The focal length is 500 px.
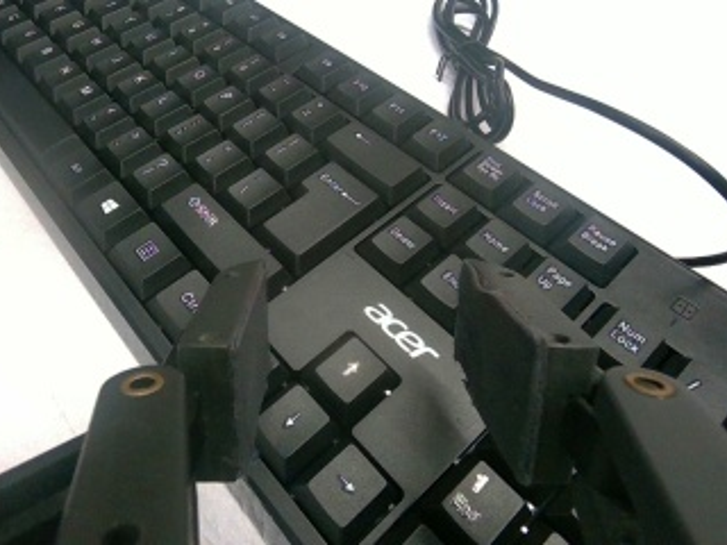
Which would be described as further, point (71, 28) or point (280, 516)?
point (71, 28)

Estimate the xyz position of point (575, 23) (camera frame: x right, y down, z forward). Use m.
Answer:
(0.107, -0.126, 0.259)

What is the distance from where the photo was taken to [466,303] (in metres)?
0.095

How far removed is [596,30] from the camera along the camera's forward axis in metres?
0.256

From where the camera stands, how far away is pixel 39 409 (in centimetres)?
13.1

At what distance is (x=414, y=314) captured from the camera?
0.136 metres

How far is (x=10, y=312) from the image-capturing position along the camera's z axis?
14.8 cm

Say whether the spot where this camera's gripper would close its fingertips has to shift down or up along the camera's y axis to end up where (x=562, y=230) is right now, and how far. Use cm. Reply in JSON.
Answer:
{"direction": "up", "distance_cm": 1.9}

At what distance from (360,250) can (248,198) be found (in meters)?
0.038

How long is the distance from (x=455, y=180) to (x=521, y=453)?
0.102m

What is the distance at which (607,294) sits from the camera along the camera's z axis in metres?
0.141

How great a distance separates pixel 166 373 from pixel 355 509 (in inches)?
2.31

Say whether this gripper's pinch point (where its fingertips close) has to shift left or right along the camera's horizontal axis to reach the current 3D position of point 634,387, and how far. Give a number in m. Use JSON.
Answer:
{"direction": "right", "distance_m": 0.036}

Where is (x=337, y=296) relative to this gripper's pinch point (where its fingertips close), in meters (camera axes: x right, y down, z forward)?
(-0.006, 0.000, 0.025)

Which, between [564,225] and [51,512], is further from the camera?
[564,225]

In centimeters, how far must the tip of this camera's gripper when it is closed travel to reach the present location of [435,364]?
3.0

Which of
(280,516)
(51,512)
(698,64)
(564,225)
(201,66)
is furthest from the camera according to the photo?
(698,64)

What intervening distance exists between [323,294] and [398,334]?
0.024 meters

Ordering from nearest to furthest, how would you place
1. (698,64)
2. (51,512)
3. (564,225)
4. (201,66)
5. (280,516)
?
1. (51,512)
2. (280,516)
3. (564,225)
4. (201,66)
5. (698,64)

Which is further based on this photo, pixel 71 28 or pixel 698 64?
pixel 698 64

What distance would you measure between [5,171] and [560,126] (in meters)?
0.224

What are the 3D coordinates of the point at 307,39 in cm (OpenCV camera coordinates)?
(-2.3, -9.7, 20.3)

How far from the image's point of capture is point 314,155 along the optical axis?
0.534 feet

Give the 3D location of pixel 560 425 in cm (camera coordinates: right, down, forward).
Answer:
(2.8, 2.2, 7.4)

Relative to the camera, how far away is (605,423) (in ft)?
0.216

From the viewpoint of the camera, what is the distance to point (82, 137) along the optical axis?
0.174m

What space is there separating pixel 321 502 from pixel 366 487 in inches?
0.41
